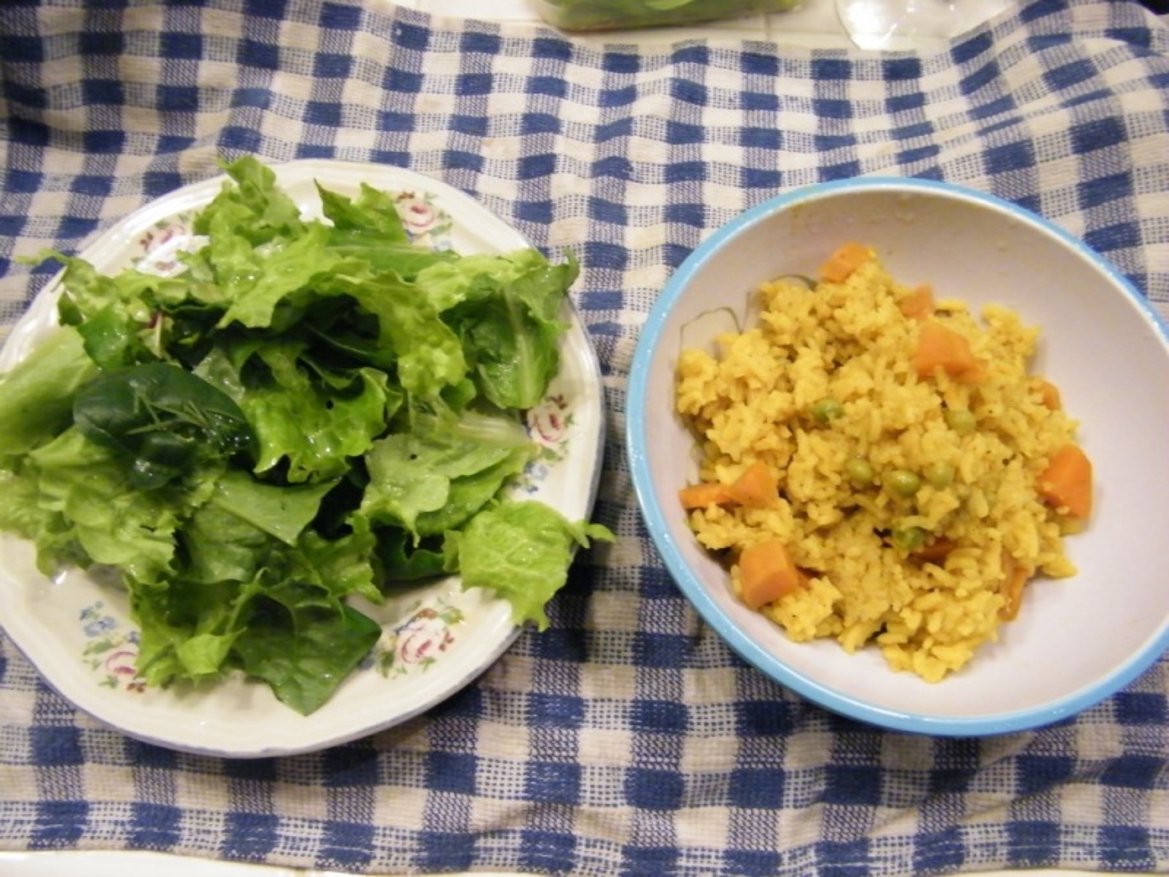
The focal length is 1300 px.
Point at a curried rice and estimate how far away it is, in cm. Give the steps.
Pixel: (881, 464)
Edges: (759, 291), (1013, 616)
Apparent size = sqrt((1013 - 759)^2 + (616 - 291)^2) = 412 px
Physical size ≈ 13.2 cm
Depth = focal length * physical size / apparent size = 1300 * 13.2 / 412 = 41.7 cm
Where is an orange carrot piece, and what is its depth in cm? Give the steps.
Pixel: (1068, 483)
Edges: (1064, 445), (1076, 519)
Apparent size = sqrt((1076 - 1064)^2 + (519 - 445)^2) = 75 px
Physical size ≈ 2.5 cm
Depth = focal length * physical size / apparent size = 1300 * 2.5 / 75 = 43.3 cm
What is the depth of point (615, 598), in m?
0.48
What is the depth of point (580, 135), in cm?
56.2
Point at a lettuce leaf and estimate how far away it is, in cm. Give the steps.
Pixel: (519, 553)
Edges: (446, 559), (612, 540)
Apparent size = sqrt((612 - 446)^2 + (559 - 540)^2) = 167 px
Physical size ≈ 5.6 cm
Depth = focal length * physical size / apparent size = 1300 * 5.6 / 167 = 43.6 cm
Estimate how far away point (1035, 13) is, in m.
0.57
